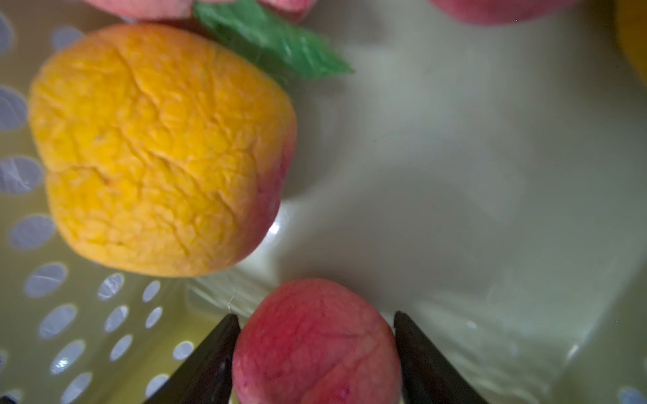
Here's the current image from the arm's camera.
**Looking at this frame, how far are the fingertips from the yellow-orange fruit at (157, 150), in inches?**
Around 3.3 inches.

